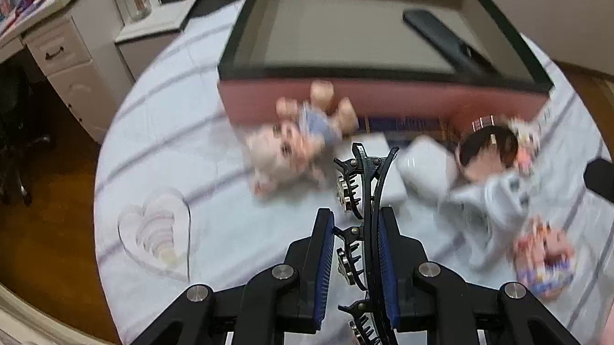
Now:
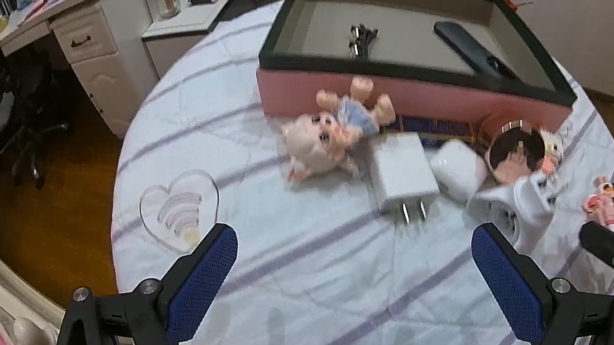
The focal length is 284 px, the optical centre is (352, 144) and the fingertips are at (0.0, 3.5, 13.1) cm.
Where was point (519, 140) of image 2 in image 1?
[491, 134]
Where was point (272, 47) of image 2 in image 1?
[231, 57]
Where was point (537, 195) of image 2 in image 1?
[509, 198]
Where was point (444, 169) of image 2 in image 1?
[413, 170]
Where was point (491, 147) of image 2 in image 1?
[460, 145]
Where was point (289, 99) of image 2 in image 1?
[251, 108]
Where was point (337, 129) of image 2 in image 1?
[298, 140]
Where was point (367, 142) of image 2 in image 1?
[331, 149]
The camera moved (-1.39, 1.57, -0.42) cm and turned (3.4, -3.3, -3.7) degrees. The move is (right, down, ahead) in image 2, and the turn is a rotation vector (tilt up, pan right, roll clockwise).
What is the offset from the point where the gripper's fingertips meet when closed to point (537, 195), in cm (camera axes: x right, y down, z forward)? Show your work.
In image 1: (509, 198)
Lens distortion: noticeable, but triangulation still works here
With the camera's turn undone = (509, 198) rotated by (-3.4, 3.3, 3.7) degrees = (529, 229)
Disparity in y = 229 - 195 = 34 px
Pixels from centre = 229 - 144 = 85 px
Depth = (focal length * move down - pixels from centre * move ahead) / disparity = (284 * 1.57 - 85 * (-0.42)) / 34 = (445.88 - (-35.7)) / 34 = 481.58 / 34 = 14.2 cm
Right of the camera ~ 11.2 cm
Down from the camera ~ 3.1 cm
Offset = (right, down, depth) - fingertips = (11.2, 3.1, 14.2) - (0.0, 3.5, 13.1) = (11.2, -0.4, 1.1) cm
Is that point where the fingertips would close? no
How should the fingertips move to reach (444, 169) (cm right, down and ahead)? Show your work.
In image 1: (413, 170)
Lens distortion: small
With the camera's turn undone = (413, 170) rotated by (-3.4, 3.3, 3.7) degrees = (428, 192)
Disparity in y = 192 - 169 = 23 px
Pixels from centre = 192 - 144 = 48 px
Depth = (focal length * move down - pixels from centre * move ahead) / disparity = (284 * 1.57 - 48 * (-0.42)) / 23 = (445.88 - (-20.16)) / 23 = 466.04 / 23 = 20.3 cm
Right of the camera ~ 6.9 cm
Down from the camera ~ 1.9 cm
Offset = (right, down, depth) - fingertips = (6.9, 1.9, 20.3) - (0.0, 3.5, 13.1) = (6.9, -1.6, 7.2) cm
Is that point where the fingertips would close? no
